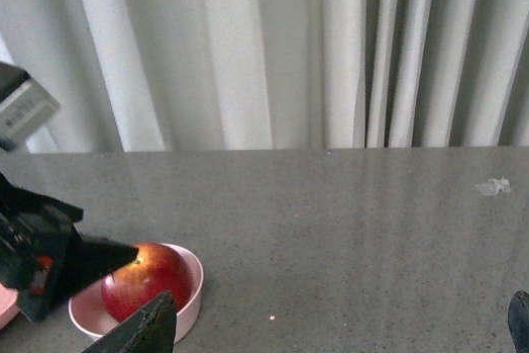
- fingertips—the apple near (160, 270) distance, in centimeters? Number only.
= 28.0
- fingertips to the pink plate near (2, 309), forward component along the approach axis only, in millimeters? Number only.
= 222
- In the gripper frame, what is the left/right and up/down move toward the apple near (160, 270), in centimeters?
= 13.6 to the left, then 14.6 down
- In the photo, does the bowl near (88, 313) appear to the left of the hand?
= yes
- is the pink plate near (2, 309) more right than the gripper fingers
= no
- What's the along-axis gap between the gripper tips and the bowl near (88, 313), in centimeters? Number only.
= 18.6
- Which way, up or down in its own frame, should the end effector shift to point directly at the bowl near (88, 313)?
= down
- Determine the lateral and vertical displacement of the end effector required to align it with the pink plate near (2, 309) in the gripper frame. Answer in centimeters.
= 31.9 to the left, then 21.6 down
